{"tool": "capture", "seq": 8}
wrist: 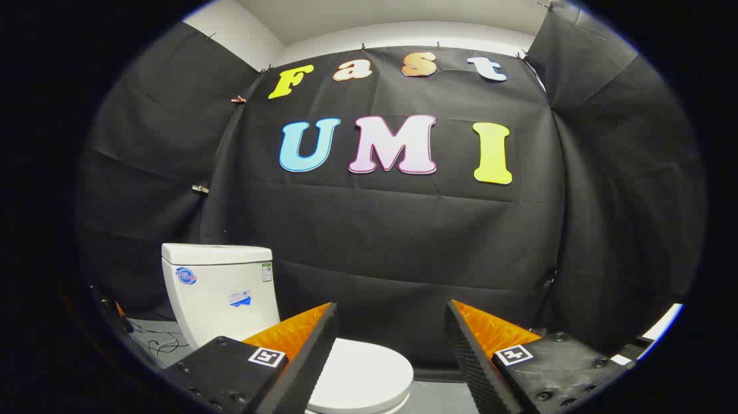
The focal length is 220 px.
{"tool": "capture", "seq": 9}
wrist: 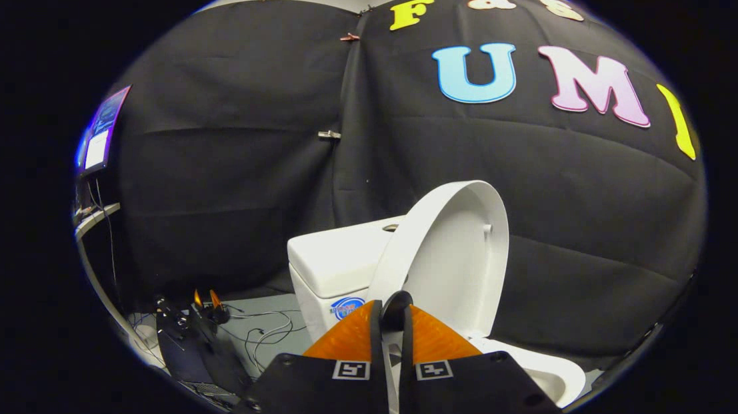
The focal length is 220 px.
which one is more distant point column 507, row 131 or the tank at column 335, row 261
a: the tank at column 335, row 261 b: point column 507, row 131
b

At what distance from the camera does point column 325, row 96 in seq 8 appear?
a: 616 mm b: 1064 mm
b

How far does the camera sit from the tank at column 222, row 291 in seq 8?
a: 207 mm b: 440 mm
b

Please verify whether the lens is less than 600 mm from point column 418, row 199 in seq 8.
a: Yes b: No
b

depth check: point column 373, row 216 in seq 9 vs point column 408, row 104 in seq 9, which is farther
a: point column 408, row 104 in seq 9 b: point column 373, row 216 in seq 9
b

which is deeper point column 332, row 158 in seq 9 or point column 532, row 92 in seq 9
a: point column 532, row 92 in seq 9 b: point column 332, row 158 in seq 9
b

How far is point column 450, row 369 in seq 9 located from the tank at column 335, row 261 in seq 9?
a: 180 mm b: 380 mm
a

